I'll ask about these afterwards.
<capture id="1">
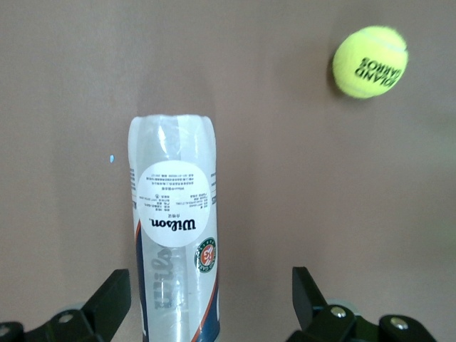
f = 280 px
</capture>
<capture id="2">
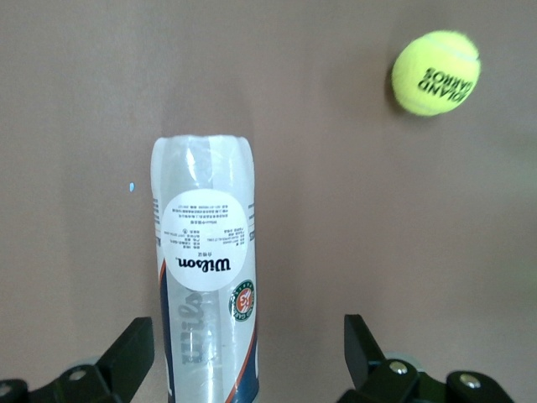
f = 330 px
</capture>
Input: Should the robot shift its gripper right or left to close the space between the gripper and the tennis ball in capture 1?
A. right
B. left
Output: A
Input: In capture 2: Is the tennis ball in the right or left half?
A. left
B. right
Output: B
